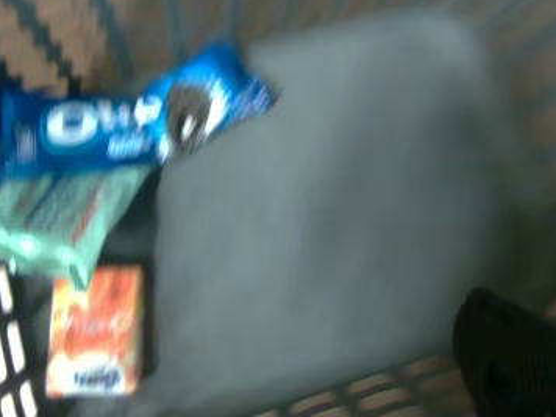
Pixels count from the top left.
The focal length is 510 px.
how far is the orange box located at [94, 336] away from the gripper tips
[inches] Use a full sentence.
The distance from the fingertips to the orange box located at [94, 336] is 9.5 in.
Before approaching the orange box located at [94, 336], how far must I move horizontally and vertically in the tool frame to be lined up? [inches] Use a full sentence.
To center the orange box located at [94, 336] on the tool axis, the gripper moves 2.9 in to the left and 6.8 in down.
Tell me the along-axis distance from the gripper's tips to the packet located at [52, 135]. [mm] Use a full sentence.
The along-axis distance from the fingertips to the packet located at [52, 135] works out to 199 mm.
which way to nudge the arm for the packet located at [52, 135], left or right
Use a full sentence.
With the gripper as reference, the packet located at [52, 135] sits to the left.
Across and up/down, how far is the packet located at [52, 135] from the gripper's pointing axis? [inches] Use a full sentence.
The alignment correction needed for the packet located at [52, 135] in the gripper's frame is 3.8 in to the left and 2.3 in down.
